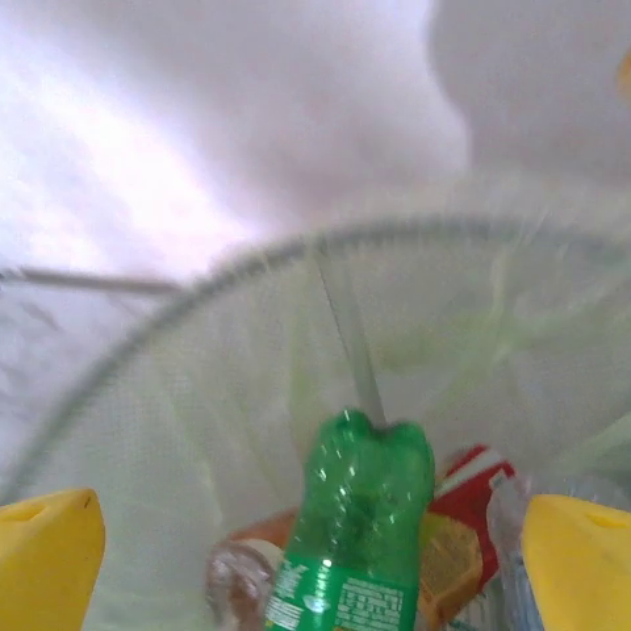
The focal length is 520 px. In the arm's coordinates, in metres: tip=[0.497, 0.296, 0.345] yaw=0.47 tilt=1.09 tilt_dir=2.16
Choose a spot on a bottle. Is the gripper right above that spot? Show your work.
Bottle: pixel (355, 526)
Spot straight below the gripper: (388, 619)
Offset right in the picture ≈ -0.011 m
Offset up in the picture ≈ 0.034 m
Picture right, in the arm's axes = (cos(yaw), sin(yaw)) = (cos(0.47), sin(0.47)) = (0.892, 0.453)
Picture up, in the arm's axes = (-sin(yaw), cos(yaw)) = (-0.453, 0.892)
Move = offset right × picture right + offset up × picture up = -0.011 × (0.892, 0.453) + 0.034 × (-0.453, 0.892) = (-0.025, 0.025) m
Target = tip + move = (0.497, 0.296) + (-0.025, 0.025) = (0.472, 0.321) m
Length of the move = √((-0.025)² + 0.025²) = 0.035 m
Lined up (within 0.02 m)? 0.035 ≥ 0.02, so no
